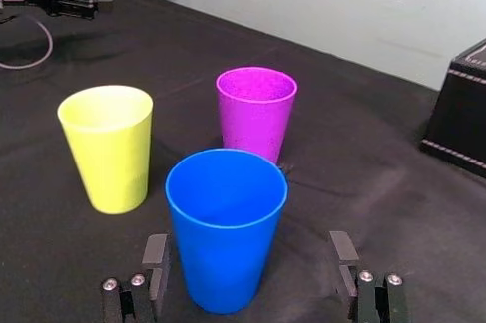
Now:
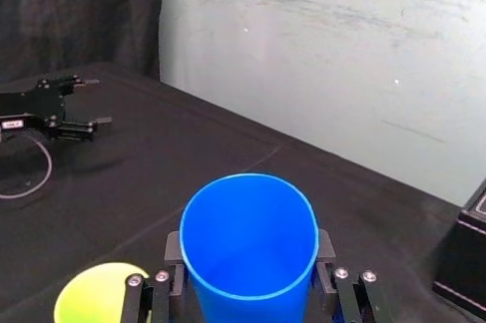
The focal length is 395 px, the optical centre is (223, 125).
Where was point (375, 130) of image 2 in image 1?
[374, 50]
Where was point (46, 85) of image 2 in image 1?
out of view
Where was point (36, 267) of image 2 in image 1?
[38, 124]
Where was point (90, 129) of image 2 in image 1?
[90, 5]
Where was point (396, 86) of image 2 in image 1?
[397, 2]
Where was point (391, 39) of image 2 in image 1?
out of view
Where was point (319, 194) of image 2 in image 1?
[315, 82]
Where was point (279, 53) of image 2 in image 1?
out of view
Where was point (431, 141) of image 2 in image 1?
[429, 58]
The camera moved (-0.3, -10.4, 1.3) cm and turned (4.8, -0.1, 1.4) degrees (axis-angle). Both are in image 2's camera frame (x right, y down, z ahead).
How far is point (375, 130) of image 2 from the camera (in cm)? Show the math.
Match in image 1: (374, 50)
Lens distortion: small
Without the rotation = (374, 50) rotated by (-4.8, 0.1, -1.4) degrees = (371, 80)
Shift in y = 80 - 130 = -50 px
Pixels from centre = 80 - 125 = -45 px
Depth = (focal length * move down - pixels from centre * move ahead) / shift = (395 * (-10.4) - (-45) * 1.3) / (-50) = (-4108 - (-58.5)) / (-50) = -4049.5 / (-50) = 81.0 cm
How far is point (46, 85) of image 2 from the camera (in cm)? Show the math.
Match in image 1: out of view, so can't triangulate
Depth ~ 49.1 cm
